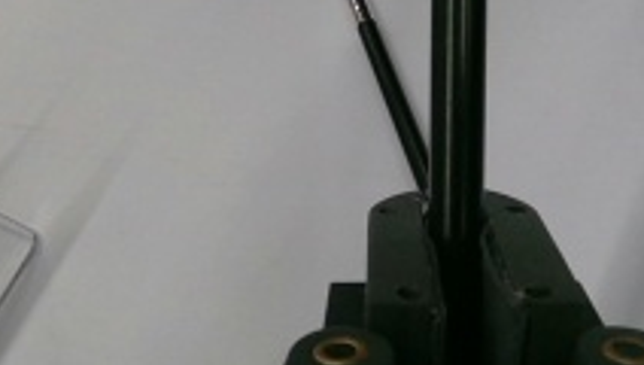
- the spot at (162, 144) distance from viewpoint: 260 millimetres
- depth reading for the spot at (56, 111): 298 millimetres
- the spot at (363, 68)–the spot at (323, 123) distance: 25 millimetres
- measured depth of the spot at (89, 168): 271 millimetres
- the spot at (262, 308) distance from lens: 206 millimetres
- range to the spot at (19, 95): 315 millimetres
